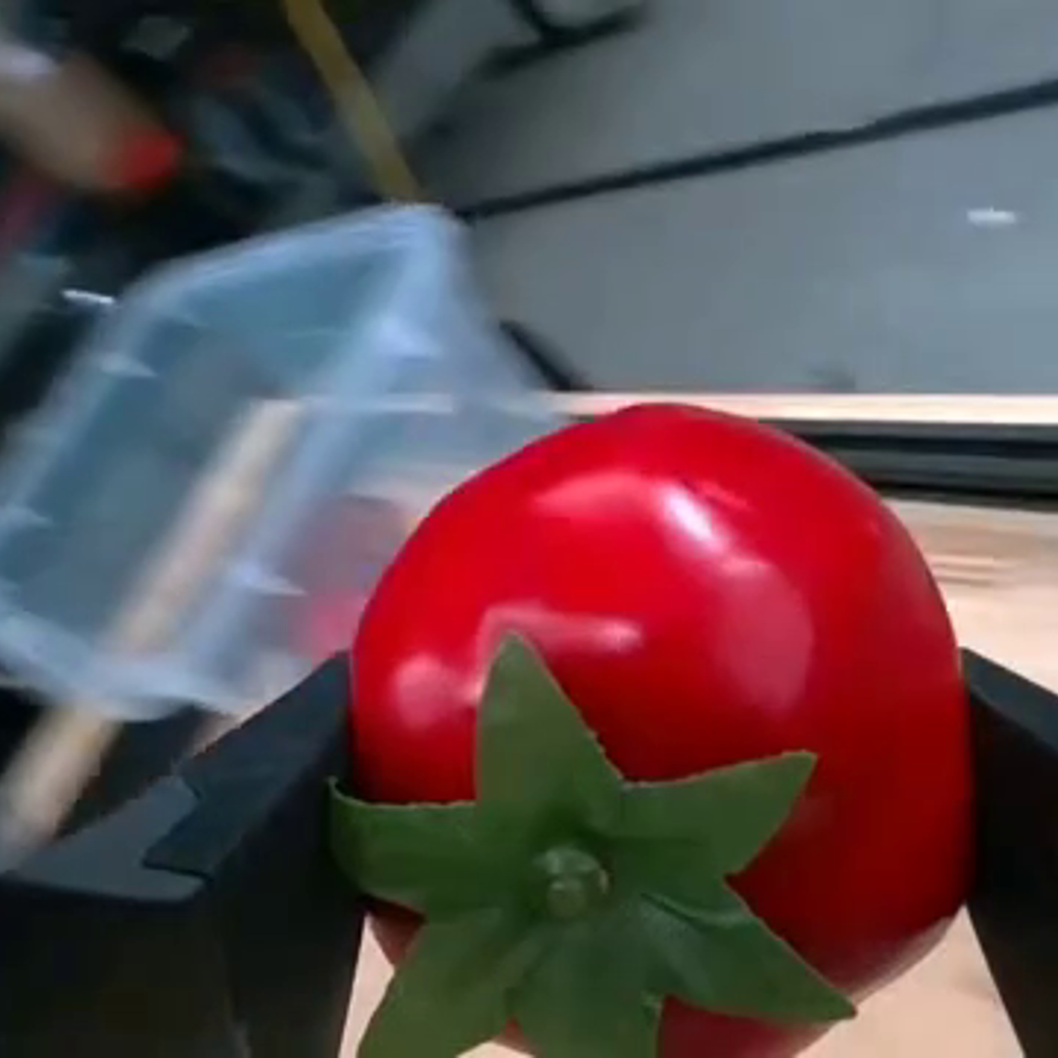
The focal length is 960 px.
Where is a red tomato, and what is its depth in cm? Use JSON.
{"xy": [703, 571], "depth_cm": 8.1}
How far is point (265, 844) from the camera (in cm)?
6.7
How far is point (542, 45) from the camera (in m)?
3.211
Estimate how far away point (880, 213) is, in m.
1.755
